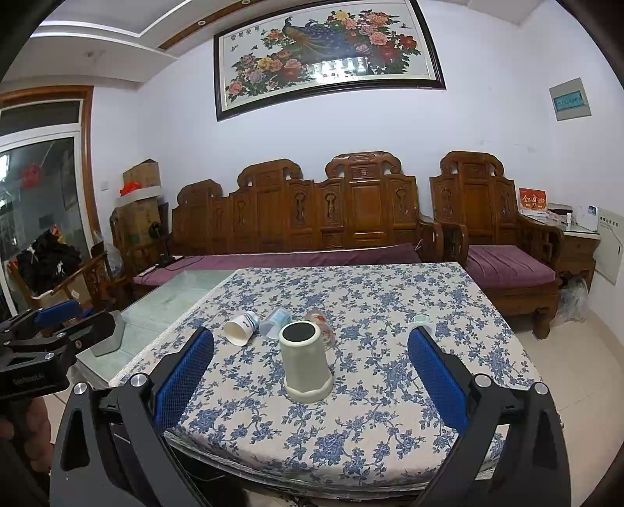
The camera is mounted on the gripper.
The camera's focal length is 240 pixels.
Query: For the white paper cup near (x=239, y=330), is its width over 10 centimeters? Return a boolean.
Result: False
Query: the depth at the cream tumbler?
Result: Depth: 37 centimeters.
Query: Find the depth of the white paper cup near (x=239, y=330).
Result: I'd estimate 55 centimeters.
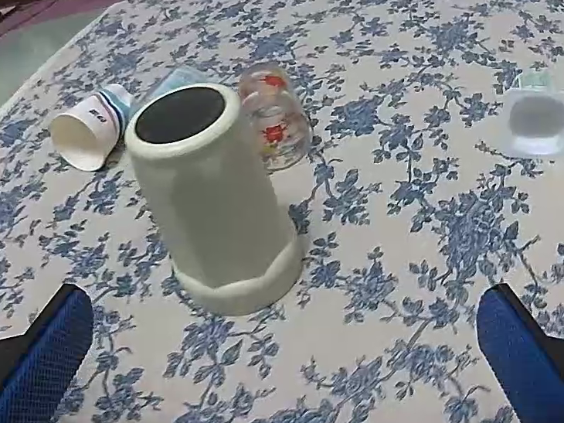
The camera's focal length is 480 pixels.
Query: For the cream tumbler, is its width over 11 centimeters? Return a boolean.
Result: False
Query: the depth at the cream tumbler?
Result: Depth: 27 centimeters.
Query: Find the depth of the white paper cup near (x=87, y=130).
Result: I'd estimate 45 centimeters.
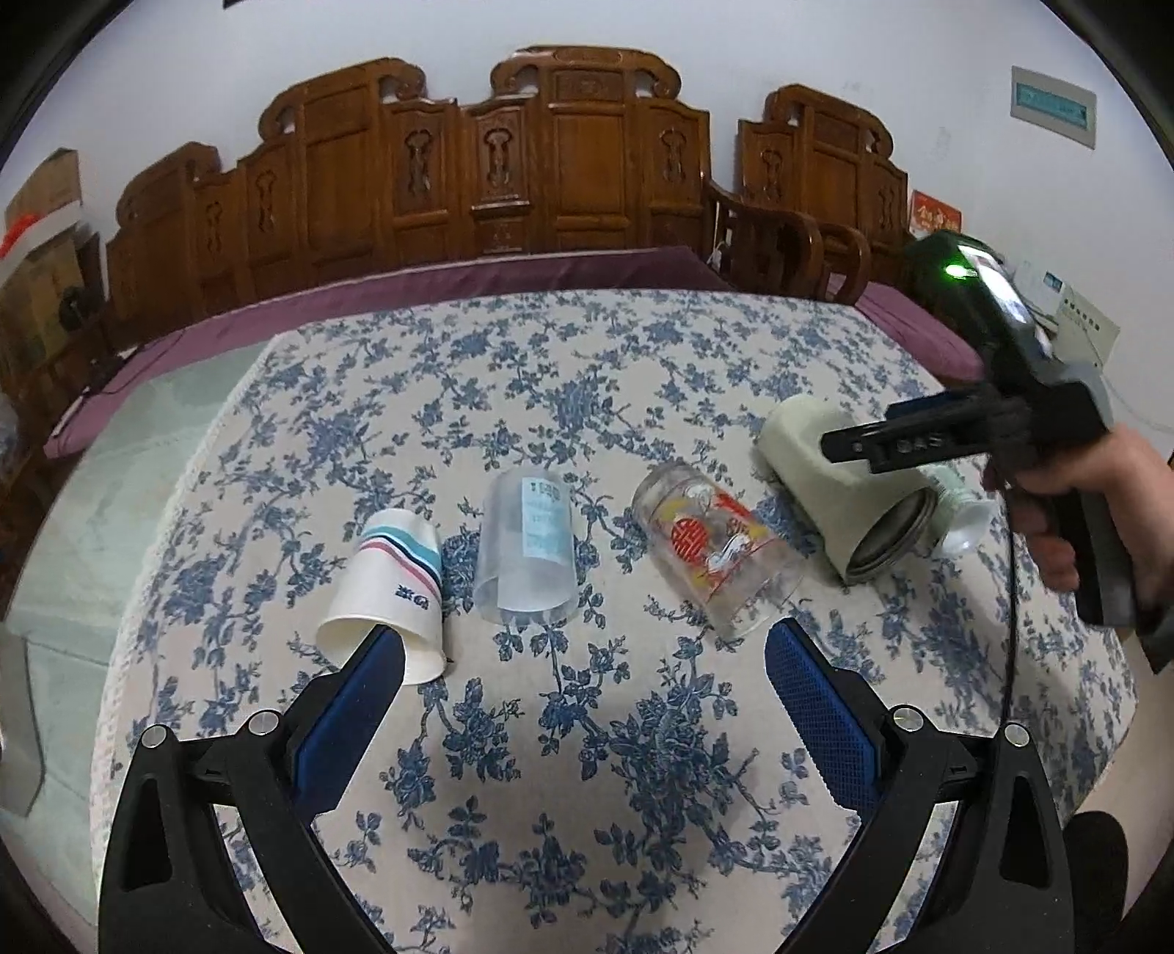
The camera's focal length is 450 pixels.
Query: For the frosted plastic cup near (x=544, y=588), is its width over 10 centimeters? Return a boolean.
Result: False
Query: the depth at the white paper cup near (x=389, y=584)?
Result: Depth: 21 centimeters.
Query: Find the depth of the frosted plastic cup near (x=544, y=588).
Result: I'd estimate 26 centimeters.
